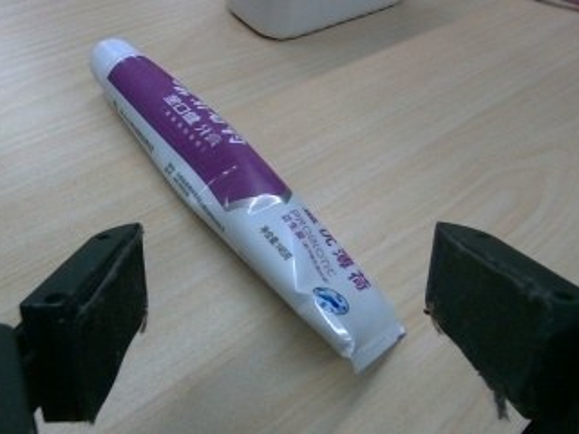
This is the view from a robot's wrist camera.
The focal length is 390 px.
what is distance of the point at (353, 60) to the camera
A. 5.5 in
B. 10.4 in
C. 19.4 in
B
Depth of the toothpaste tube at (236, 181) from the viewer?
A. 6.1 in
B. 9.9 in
A
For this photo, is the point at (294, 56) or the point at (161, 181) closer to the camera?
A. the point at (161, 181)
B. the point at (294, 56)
A
